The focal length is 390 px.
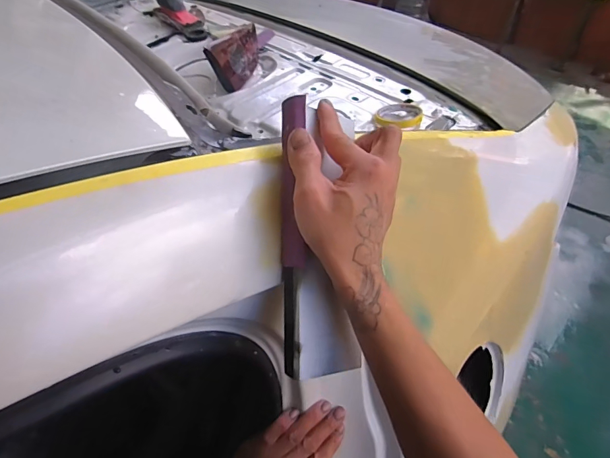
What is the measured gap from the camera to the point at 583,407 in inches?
57.67

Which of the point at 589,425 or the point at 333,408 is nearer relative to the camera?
the point at 333,408

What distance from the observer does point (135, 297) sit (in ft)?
1.25

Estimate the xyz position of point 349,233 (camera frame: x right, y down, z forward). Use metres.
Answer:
(0.031, 0.003, 0.276)

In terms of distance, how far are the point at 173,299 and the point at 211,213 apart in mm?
101

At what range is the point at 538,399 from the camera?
1440 mm

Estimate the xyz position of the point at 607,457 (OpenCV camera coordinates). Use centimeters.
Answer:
(102.3, 77.3, 134.7)

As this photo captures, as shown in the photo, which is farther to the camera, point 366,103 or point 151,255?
point 366,103

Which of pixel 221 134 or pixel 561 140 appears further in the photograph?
pixel 561 140

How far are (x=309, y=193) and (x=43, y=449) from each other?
0.85 metres

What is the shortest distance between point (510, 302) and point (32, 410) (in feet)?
2.04

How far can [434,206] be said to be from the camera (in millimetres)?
513

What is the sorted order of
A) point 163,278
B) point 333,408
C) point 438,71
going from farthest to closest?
point 438,71, point 333,408, point 163,278

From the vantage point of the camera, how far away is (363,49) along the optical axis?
967 mm

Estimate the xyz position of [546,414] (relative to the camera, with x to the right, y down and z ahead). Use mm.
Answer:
(855, 657, 1403)

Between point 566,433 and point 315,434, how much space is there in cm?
134.1

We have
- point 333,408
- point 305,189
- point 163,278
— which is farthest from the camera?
point 333,408

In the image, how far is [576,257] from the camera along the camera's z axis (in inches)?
73.64

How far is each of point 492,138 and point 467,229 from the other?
207 mm

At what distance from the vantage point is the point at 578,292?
1.79 meters

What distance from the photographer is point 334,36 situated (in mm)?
1025

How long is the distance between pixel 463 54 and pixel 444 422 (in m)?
0.98

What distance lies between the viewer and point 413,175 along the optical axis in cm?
50.3
